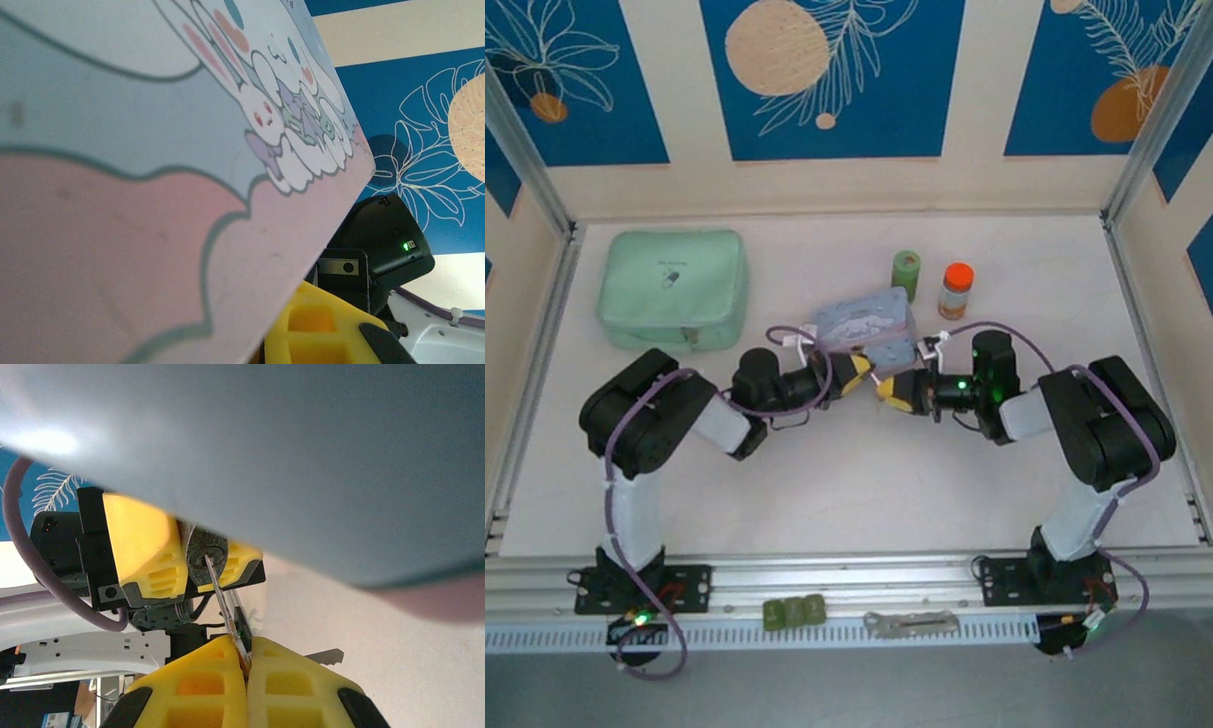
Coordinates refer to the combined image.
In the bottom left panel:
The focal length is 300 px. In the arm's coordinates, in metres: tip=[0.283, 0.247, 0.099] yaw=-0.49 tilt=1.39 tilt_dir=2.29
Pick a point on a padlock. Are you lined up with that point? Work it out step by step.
Padlock: at (207, 553)
Spot straight below the gripper: (476, 632)
Error right in the image ≈ -0.013 m
Error up in the image ≈ 0.031 m
Image right, in the arm's axes = (cos(yaw), sin(yaw)) = (cos(-0.49), sin(-0.49)) = (0.882, -0.471)
Image up, in the arm's axes = (-sin(yaw), cos(yaw)) = (0.471, 0.882)
Move = error right * image right + error up * image up = -0.013 * (0.882, -0.471) + 0.031 * (0.471, 0.882) = (0.003, 0.033) m
Goal = tip + move = (0.283, 0.247) + (0.003, 0.033) = (0.286, 0.280) m
Length of the move = sqrt(0.003^2 + 0.033^2) = 0.033 m
Lined up (within 0.02 m)? 0.033 >= 0.02, so no
